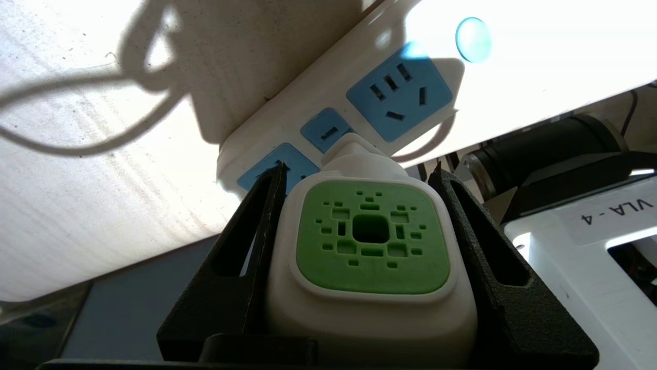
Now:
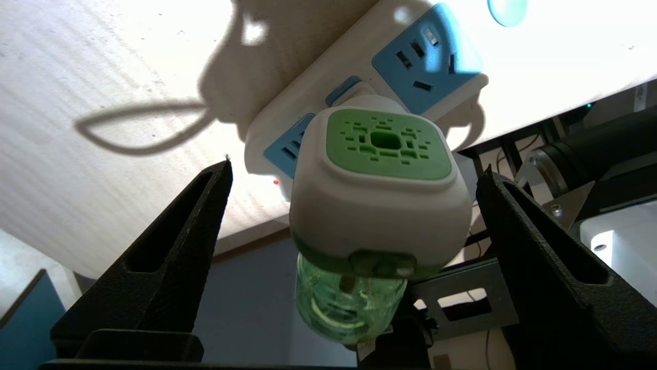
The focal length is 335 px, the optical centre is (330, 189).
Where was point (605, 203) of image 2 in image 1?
[524, 208]
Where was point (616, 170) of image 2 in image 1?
[535, 176]
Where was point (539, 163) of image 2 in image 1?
[472, 167]
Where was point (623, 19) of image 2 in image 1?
[537, 64]
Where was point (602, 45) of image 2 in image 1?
[521, 84]
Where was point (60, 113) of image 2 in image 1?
out of view
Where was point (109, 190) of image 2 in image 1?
[28, 213]
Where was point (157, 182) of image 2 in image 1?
[87, 203]
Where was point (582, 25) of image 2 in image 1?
[505, 66]
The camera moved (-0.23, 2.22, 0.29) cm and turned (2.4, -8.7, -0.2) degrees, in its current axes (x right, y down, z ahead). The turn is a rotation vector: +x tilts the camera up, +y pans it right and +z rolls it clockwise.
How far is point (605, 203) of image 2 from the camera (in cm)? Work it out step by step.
Match in image 1: (524, 208)
Lens distortion: small
Without the rotation = (524, 208) rotated by (-2.4, 8.7, 0.2) degrees = (600, 226)
Disparity in y = 226 - 203 = 23 px
Pixels from centre = 226 - 189 = 37 px
Depth = (focal length * move down - pixels from centre * move ahead) / disparity = (335 * 2.22 - 37 * 0.29) / 23 = (743.7 - 10.73) / 23 = 732.97 / 23 = 31.9 cm
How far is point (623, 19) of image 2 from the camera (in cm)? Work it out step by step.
Match in image 1: (537, 64)
Lens distortion: small
Without the rotation = (537, 64) rotated by (-2.4, 8.7, 0.2) degrees = (612, 67)
Disparity in y = 67 - 19 = 48 px
Pixels from centre = 67 - 189 = -122 px
Depth = (focal length * move down - pixels from centre * move ahead) / disparity = (335 * 2.22 - (-122) * 0.29) / 48 = (743.7 - (-35.38)) / 48 = 779.08 / 48 = 16.2 cm
